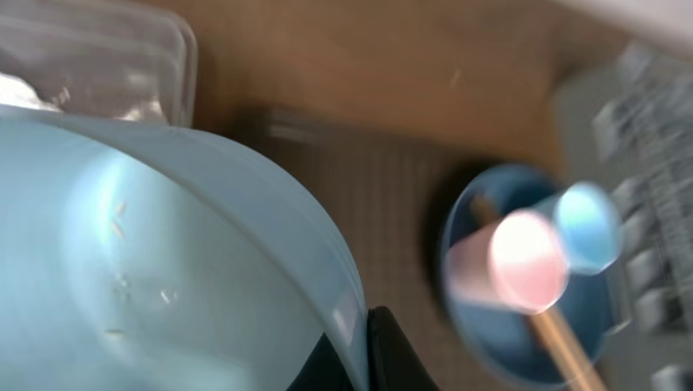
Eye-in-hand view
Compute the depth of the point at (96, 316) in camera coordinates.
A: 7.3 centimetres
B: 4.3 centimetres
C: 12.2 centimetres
C
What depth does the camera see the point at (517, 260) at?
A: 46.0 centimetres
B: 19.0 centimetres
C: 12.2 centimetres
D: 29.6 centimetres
D
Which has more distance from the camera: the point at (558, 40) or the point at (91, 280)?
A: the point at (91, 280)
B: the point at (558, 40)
B
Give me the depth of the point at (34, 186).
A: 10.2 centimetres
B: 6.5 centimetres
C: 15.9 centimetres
A
